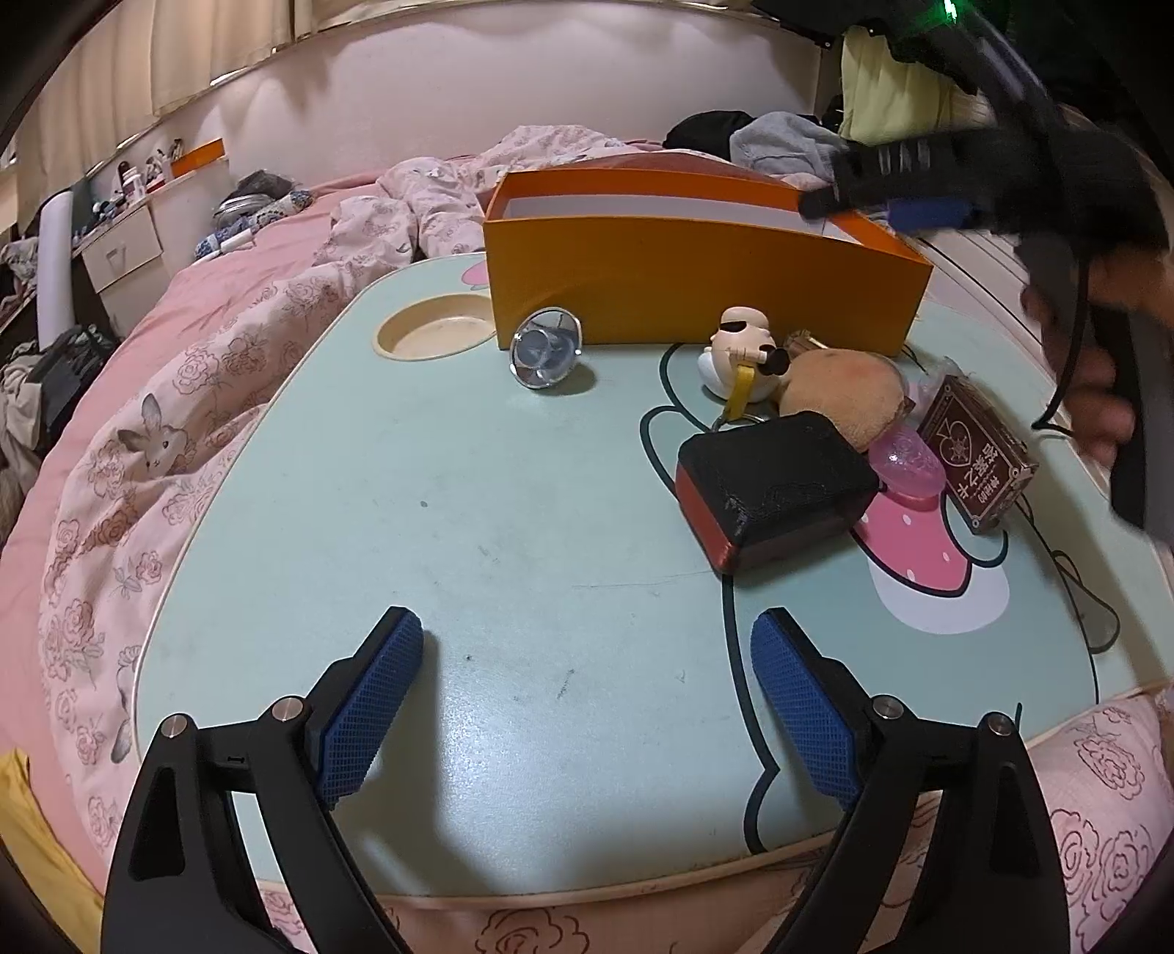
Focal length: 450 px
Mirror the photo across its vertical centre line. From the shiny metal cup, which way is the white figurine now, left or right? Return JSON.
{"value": "left"}
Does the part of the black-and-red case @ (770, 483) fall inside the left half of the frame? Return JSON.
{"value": "no"}
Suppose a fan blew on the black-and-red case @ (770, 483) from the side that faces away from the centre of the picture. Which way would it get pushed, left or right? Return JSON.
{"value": "left"}
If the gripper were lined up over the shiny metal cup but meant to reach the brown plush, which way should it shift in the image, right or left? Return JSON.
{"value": "right"}
